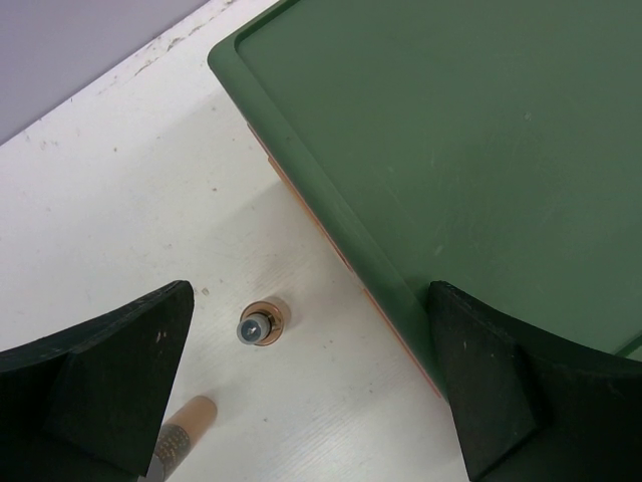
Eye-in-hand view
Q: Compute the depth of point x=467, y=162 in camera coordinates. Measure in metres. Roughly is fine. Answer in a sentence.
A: Seen from the camera, point x=467, y=162 lies at a depth of 0.15 metres.
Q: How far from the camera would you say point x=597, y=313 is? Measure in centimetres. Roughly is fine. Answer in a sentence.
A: The distance from the camera to point x=597, y=313 is 15 centimetres.
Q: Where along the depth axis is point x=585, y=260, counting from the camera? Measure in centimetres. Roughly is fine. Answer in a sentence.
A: From where the picture was taken, point x=585, y=260 is about 15 centimetres away.
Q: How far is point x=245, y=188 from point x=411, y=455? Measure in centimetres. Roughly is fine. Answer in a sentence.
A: A straight line from point x=245, y=188 to point x=411, y=455 would be 29 centimetres long.
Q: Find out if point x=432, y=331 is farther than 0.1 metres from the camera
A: Yes
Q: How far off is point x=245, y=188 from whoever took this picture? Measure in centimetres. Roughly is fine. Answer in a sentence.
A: The depth of point x=245, y=188 is 38 centimetres.
